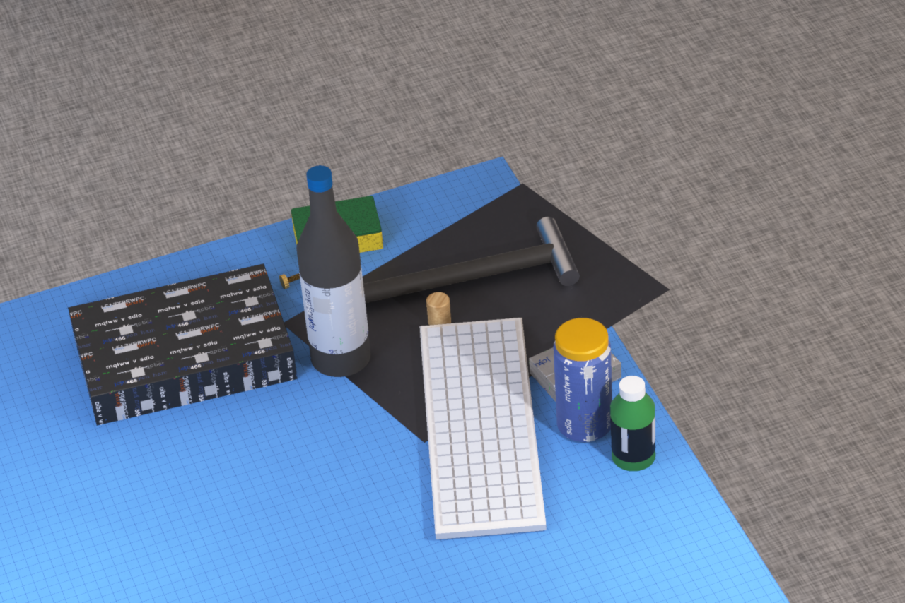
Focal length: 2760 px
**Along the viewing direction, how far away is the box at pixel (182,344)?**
The box at pixel (182,344) lies at roughly 344 centimetres from the camera.

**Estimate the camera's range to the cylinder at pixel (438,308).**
The cylinder at pixel (438,308) appears at a camera distance of 348 centimetres.

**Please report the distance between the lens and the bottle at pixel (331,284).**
The camera is separated from the bottle at pixel (331,284) by 335 centimetres.

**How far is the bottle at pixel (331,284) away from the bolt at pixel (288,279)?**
Measured in 3D, the distance from the bottle at pixel (331,284) to the bolt at pixel (288,279) is 24 centimetres.

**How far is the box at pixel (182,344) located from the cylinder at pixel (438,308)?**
The distance from the box at pixel (182,344) to the cylinder at pixel (438,308) is 33 centimetres.

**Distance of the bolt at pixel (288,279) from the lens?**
In this image, the depth of the bolt at pixel (288,279) is roughly 358 centimetres.

